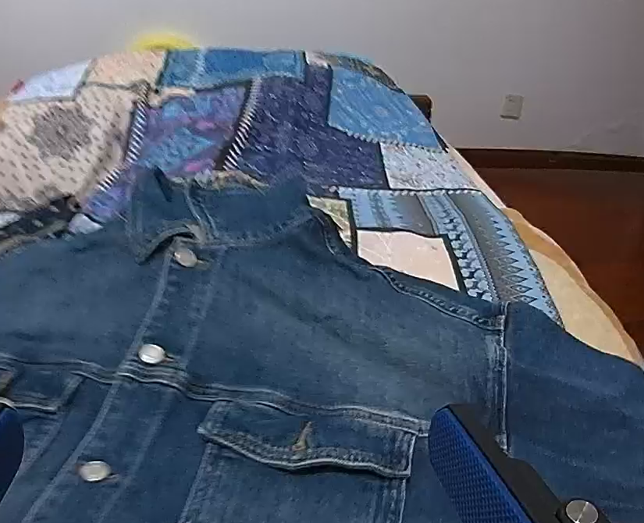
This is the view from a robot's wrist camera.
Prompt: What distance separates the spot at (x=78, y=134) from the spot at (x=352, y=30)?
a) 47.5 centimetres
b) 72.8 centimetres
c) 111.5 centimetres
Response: c

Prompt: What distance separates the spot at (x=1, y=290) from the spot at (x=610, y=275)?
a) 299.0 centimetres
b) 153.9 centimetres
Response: b

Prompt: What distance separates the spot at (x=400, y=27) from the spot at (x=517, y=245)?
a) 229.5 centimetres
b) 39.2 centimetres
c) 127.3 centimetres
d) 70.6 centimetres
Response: c

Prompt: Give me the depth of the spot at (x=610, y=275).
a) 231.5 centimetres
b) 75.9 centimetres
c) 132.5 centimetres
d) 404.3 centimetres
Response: c

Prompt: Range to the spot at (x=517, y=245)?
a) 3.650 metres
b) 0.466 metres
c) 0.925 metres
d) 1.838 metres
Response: b

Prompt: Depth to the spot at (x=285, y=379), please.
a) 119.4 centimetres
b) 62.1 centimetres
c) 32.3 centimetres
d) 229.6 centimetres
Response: c

